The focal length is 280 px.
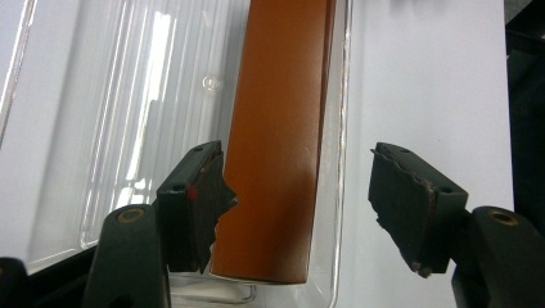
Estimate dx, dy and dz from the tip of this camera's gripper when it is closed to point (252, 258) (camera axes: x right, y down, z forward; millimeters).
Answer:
(-20, 49, 24)

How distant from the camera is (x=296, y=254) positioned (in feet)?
0.450

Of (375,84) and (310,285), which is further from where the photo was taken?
(375,84)

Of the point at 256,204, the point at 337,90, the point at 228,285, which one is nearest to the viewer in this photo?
the point at 256,204

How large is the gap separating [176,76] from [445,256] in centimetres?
19.7

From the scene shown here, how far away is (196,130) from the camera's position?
203mm

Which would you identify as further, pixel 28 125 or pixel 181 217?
pixel 28 125

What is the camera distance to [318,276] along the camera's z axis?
19.6 centimetres

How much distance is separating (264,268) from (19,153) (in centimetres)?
19.1

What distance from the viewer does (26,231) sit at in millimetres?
188

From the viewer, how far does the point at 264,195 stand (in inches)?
5.48

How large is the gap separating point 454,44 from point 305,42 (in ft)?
0.499

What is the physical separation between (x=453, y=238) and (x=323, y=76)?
4.11 inches

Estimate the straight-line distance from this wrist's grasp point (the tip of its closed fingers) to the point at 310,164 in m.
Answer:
0.035

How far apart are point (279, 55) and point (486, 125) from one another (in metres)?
0.181

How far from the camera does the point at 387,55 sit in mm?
221

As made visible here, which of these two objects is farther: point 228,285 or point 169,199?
point 228,285

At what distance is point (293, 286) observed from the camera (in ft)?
0.636

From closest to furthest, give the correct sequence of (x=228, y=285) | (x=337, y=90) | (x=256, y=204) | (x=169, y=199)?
(x=169, y=199), (x=256, y=204), (x=228, y=285), (x=337, y=90)

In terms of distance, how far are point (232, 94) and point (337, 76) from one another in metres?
0.082

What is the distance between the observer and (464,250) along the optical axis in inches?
2.75

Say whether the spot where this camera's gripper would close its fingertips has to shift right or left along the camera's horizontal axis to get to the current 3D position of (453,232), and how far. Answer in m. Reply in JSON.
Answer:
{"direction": "right", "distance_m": 0.038}

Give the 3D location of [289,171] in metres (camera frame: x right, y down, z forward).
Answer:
(0.009, 0.009, 0.143)

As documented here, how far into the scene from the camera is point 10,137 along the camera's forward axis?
0.195m

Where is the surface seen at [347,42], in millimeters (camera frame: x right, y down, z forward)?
(59, -88, 220)

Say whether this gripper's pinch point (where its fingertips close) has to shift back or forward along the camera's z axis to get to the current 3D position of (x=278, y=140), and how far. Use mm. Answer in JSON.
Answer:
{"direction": "forward", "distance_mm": 34}

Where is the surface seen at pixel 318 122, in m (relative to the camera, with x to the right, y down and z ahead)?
(0.024, -0.017, 0.149)
